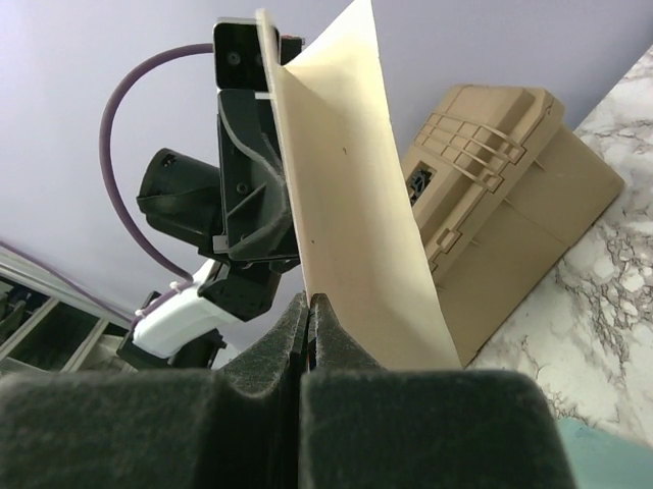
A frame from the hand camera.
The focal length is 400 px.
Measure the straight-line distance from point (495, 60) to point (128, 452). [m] Around 0.760 meters, point to point.
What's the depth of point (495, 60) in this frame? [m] Its depth is about 0.654 meters.
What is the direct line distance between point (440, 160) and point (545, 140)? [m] Straight line: 0.126 meters.
